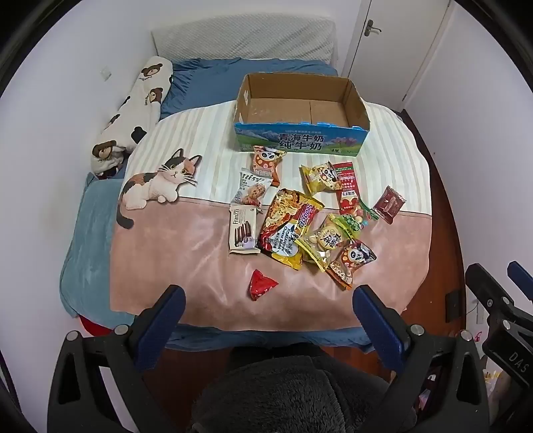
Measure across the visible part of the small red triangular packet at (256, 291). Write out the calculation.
Real size ≈ 6.5 cm
Endpoints: (251, 300), (266, 276)
Apparent size = sqrt((266 - 251)^2 + (300 - 276)^2) = 28 px
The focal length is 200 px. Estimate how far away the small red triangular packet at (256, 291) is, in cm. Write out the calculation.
Distance = focal length * real size / apparent size = 200 * 6.5 / 28 = 46.4 cm
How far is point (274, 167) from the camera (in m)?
0.516
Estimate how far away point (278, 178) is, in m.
0.515
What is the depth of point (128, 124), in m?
0.844
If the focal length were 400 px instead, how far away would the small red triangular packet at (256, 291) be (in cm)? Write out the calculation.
Distance = focal length * real size / apparent size = 400 * 6.5 / 28 = 92.9 cm
